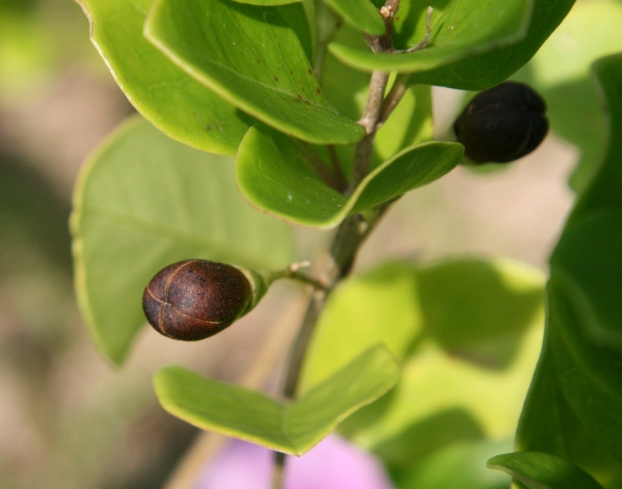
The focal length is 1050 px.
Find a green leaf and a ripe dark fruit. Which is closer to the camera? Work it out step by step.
Green leaf: at (158, 226), depth: about 16.0 cm
Ripe dark fruit: at (195, 299), depth: about 11.5 cm
Comparison: 11.5 < 16.0
Closer: ripe dark fruit
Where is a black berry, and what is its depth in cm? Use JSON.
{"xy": [502, 123], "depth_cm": 12.3}
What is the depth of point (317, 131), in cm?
10.5
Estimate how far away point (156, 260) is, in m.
0.159
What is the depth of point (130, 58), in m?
0.115
